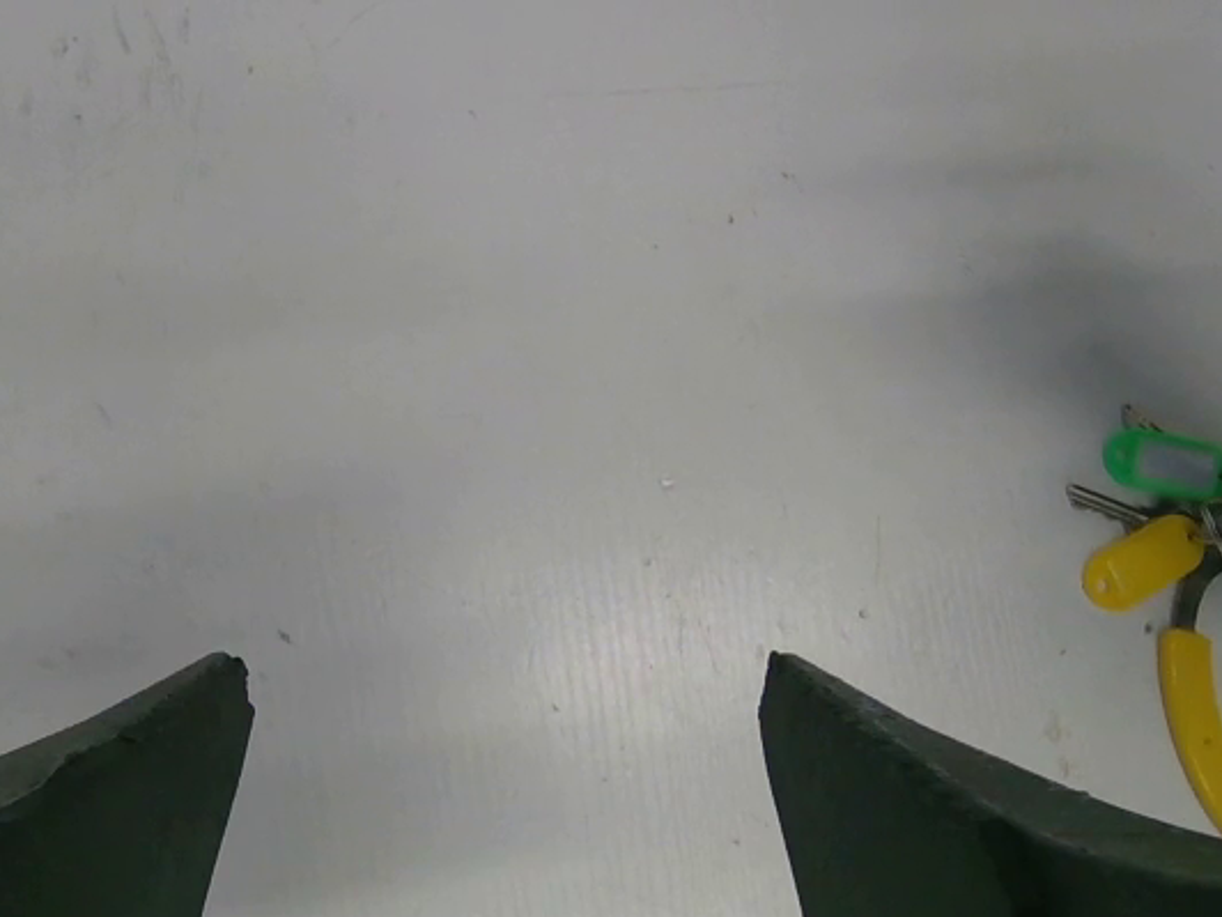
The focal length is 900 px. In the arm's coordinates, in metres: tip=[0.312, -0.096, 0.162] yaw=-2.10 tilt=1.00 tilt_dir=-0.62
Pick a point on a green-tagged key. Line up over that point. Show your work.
Green-tagged key: pixel (1186, 469)
Going straight down, the gripper lands at: (448, 667)
Offset right in the image ≈ 0.269 m
Offset up in the image ≈ 0.074 m
Image right, in the arm's axes = (cos(yaw), sin(yaw)) = (cos(-2.10), sin(-2.10)) = (-0.505, -0.863)
Image up, in the arm's axes = (-sin(yaw), cos(yaw)) = (0.863, -0.505)
Move = offset right * image right + offset up * image up = 0.269 * (-0.505, -0.863) + 0.074 * (0.863, -0.505) = (-0.072, -0.270) m
New position = tip + move = (0.312, -0.096) + (-0.072, -0.270) = (0.240, -0.366) m
Distance to move = sqrt((-0.072)^2 + (-0.270)^2) = 0.279 m
Lined up before moving (within 0.02 m)? 0.279 >= 0.02, so no
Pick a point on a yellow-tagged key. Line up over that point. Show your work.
Yellow-tagged key: pixel (1140, 564)
Going straight down, the gripper lands at: (448, 667)
Offset right in the image ≈ 0.248 m
Offset up in the image ≈ 0.038 m
Image right, in the arm's axes = (cos(yaw), sin(yaw)) = (cos(-2.10), sin(-2.10)) = (-0.505, -0.863)
Image up, in the arm's axes = (-sin(yaw), cos(yaw)) = (0.863, -0.505)
Move = offset right * image right + offset up * image up = 0.248 * (-0.505, -0.863) + 0.038 * (0.863, -0.505) = (-0.092, -0.233) m
New position = tip + move = (0.312, -0.096) + (-0.092, -0.233) = (0.220, -0.329) m
Distance to move = sqrt((-0.092)^2 + (-0.233)^2) = 0.251 m
Lined up before moving (within 0.02 m)? 0.251 >= 0.02, so no
